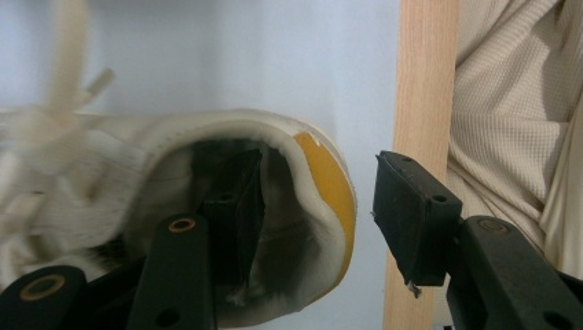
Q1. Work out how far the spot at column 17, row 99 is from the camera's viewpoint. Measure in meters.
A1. about 0.118 metres

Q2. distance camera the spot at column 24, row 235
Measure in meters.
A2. about 0.084 metres

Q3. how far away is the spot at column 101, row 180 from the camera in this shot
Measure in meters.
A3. about 0.080 metres

